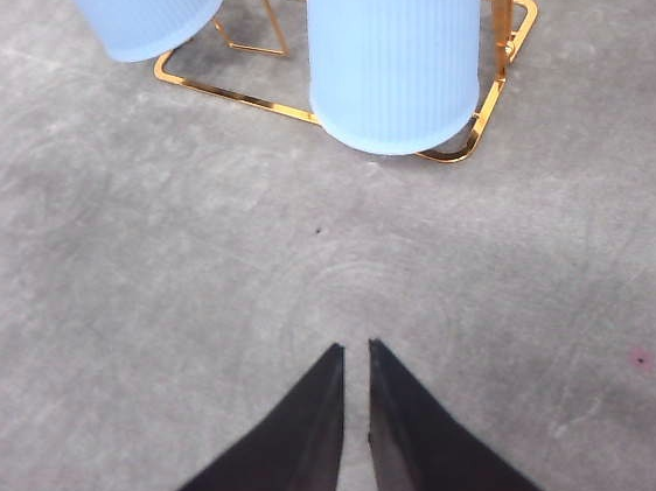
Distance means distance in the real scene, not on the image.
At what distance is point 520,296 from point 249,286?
0.436 ft

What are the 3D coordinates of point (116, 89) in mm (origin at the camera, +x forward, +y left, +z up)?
(373, 146, 108)

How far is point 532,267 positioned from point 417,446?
0.182 metres

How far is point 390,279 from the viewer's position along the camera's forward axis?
0.256 m

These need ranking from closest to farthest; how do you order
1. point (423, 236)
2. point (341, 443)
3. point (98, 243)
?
point (341, 443) → point (423, 236) → point (98, 243)

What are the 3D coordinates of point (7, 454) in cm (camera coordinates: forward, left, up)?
(26.4, 15.4, -10.0)

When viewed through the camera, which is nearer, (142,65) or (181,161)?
(181,161)

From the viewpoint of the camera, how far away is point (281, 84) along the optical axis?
0.337 meters

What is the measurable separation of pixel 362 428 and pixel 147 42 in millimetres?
237

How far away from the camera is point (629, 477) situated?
195 millimetres

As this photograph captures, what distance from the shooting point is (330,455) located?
0.312 feet

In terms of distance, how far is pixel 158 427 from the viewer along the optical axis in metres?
0.251

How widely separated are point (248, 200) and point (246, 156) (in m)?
0.031

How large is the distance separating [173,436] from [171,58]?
255mm

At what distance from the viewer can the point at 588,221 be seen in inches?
9.63

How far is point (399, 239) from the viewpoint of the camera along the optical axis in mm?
265

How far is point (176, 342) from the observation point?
26.9 cm

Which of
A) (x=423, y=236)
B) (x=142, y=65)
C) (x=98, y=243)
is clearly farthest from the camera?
(x=142, y=65)

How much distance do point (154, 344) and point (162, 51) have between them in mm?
165

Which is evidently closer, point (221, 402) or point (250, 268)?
point (221, 402)

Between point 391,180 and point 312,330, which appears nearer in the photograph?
point 312,330

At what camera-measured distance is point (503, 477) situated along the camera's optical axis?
2.83 inches

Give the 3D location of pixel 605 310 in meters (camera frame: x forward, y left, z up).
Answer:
(0.224, -0.120, -0.028)
